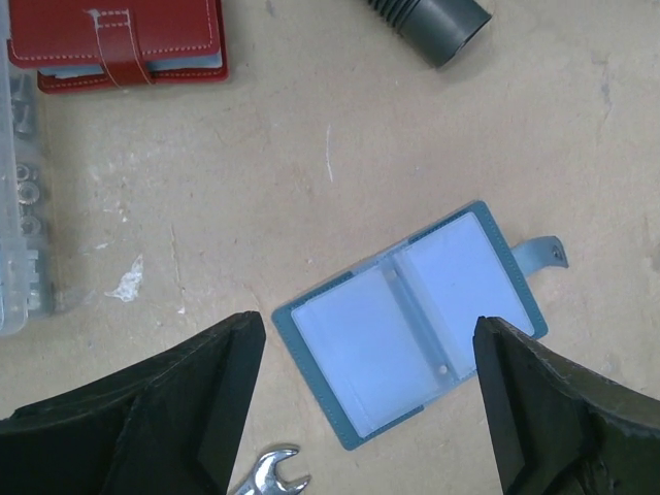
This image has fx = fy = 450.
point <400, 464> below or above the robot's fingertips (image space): below
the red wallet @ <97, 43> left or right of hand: left
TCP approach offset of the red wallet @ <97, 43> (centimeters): 15.5
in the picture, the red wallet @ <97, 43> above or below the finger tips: above
